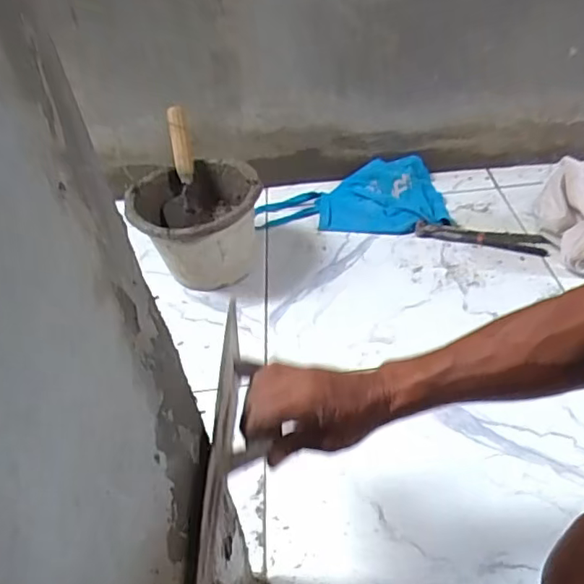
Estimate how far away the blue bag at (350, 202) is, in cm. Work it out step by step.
Edges: (261, 226), (434, 186)
Actual size ≈ 36.8 cm
Size in pixels = √((434 − 261)² + (226 − 186)²) = 178 px
Focal length ≈ 570 px
Depth = focal length × actual size / size in pixels = 570 × 36.8 / 178 = 117.8 cm
